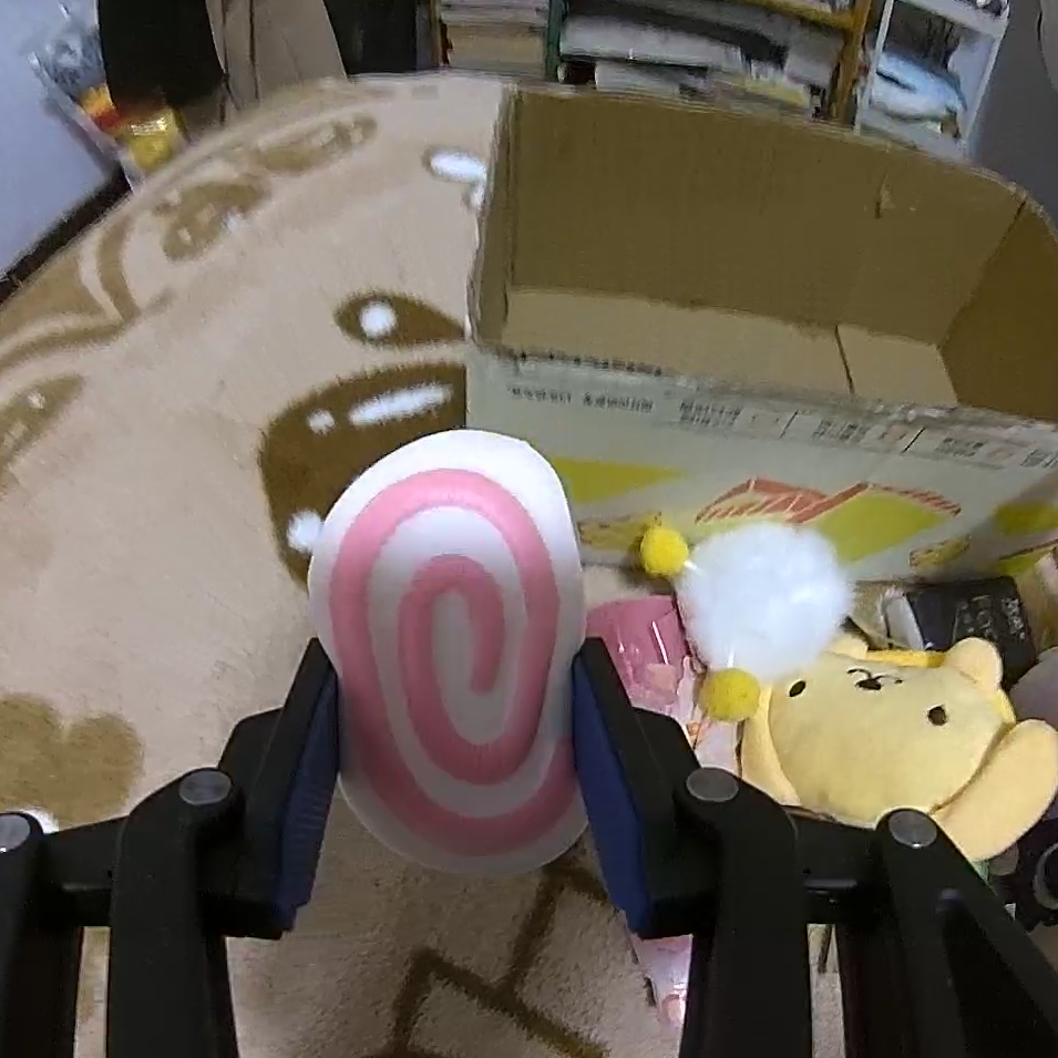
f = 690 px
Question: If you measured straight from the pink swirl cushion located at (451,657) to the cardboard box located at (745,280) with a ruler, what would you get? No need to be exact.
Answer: approx 25 centimeters

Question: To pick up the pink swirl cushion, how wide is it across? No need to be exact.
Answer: I'd say 4 centimeters.

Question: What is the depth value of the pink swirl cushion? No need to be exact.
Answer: The pink swirl cushion sits about 11 centimeters away.

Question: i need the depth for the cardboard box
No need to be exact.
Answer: 29 centimeters, roughly.

